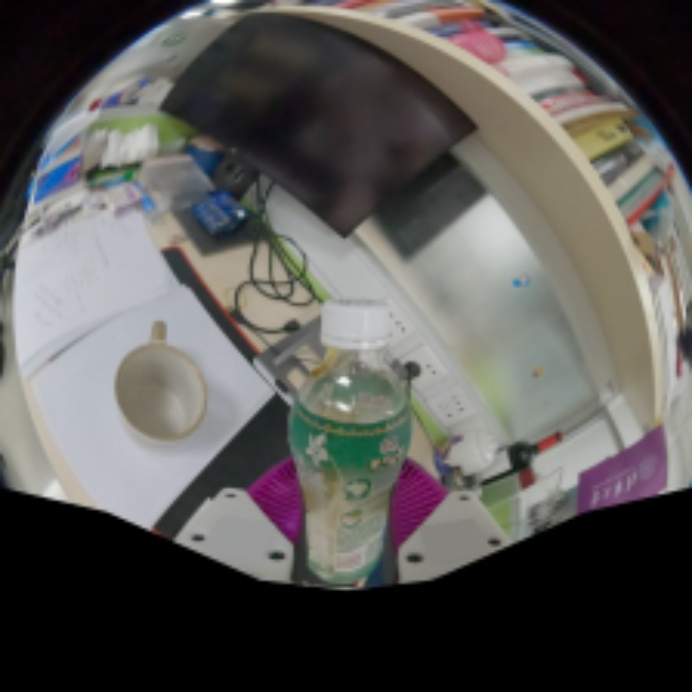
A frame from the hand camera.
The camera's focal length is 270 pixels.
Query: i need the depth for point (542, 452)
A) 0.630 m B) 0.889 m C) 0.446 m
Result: C
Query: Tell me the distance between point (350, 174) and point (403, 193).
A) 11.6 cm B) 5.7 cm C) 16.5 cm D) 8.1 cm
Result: A
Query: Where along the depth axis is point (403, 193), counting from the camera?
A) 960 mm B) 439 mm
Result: B
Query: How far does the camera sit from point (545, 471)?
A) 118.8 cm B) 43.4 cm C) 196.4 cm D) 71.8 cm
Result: B
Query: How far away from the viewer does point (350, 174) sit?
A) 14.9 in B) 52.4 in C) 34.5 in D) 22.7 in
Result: A
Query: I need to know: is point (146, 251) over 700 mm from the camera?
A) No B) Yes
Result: A
